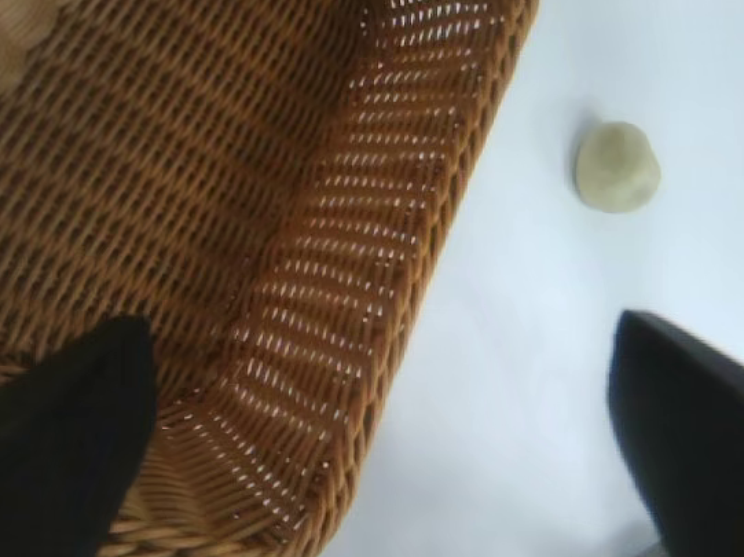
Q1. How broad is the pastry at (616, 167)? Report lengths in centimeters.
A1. 5.5

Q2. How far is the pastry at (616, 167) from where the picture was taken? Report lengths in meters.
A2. 0.458

